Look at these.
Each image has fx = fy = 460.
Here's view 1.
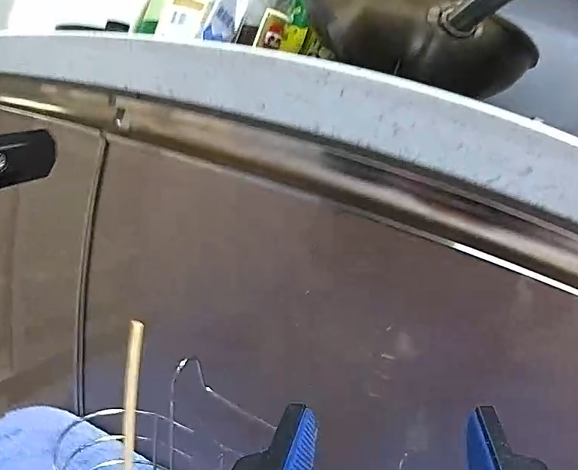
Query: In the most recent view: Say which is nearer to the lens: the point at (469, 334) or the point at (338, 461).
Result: the point at (469, 334)
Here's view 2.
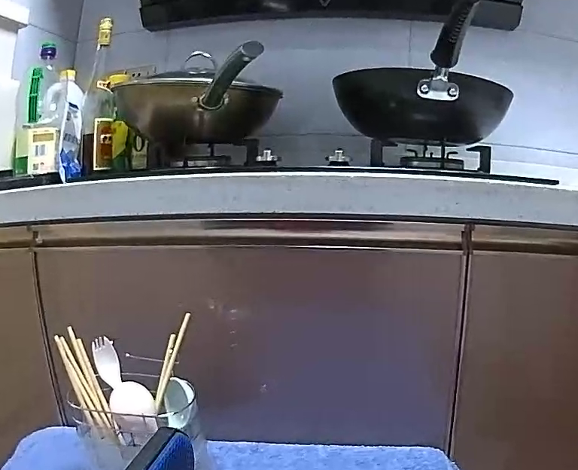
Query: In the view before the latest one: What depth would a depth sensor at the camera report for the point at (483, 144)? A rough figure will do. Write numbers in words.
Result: twenty-three centimetres
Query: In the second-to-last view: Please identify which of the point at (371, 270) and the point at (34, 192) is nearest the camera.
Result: the point at (371, 270)
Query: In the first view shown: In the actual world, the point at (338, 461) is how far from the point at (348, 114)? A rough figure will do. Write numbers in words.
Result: twenty-three centimetres
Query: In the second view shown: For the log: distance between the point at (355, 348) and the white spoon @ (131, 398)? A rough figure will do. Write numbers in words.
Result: twenty-six centimetres
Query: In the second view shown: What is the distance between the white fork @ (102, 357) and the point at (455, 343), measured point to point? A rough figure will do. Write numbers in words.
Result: thirty-nine centimetres
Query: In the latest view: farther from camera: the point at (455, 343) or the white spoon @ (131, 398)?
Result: the point at (455, 343)
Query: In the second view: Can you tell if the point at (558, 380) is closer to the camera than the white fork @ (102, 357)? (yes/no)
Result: no
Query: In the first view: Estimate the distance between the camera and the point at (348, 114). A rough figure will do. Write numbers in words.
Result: twenty-six centimetres
